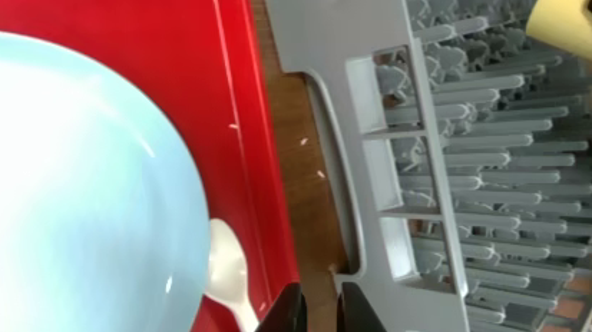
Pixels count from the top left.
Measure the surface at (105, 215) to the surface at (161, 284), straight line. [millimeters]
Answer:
46 mm
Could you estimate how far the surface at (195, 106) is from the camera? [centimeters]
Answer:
26.8 cm
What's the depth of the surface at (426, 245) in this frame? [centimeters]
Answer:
30.1 cm
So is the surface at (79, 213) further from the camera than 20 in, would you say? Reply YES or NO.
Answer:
NO
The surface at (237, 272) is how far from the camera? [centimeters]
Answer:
27.4 cm
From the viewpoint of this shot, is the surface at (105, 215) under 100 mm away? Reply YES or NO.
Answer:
NO
